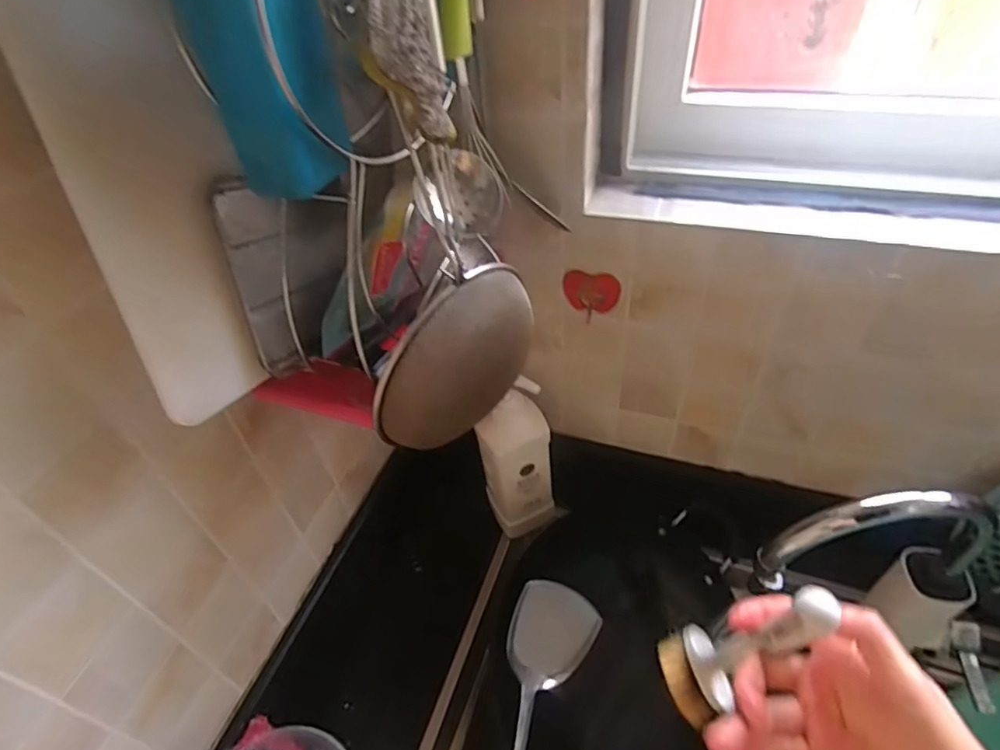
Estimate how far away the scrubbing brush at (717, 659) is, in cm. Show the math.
Opposite edges: (668, 692), (835, 597)
True span across the line of sight ≈ 12.5 cm
Apparent span = √((835 − 668)² + (692 − 597)²) = 192 px
Focal length ≈ 560 px
Depth = focal length × true span / apparent span = 560 × 12.5 / 192 = 36.5 cm
